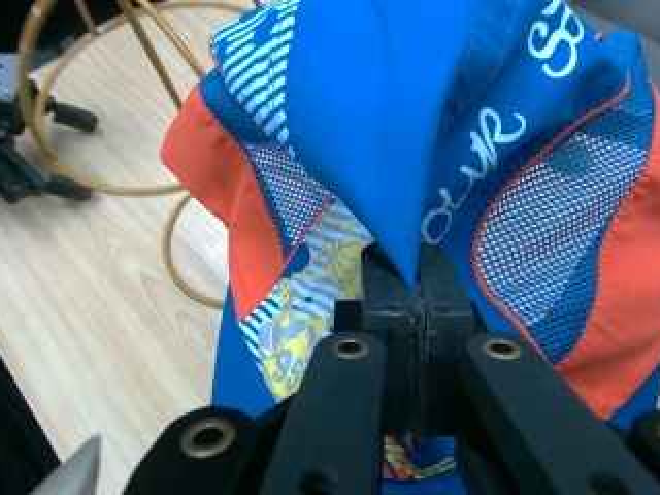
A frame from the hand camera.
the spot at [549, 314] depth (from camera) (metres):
0.118
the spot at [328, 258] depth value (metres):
0.125
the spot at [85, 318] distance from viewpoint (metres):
0.409
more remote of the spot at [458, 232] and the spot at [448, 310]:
spot at [458, 232]
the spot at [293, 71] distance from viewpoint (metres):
0.104
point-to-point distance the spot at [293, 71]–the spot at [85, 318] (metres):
0.382
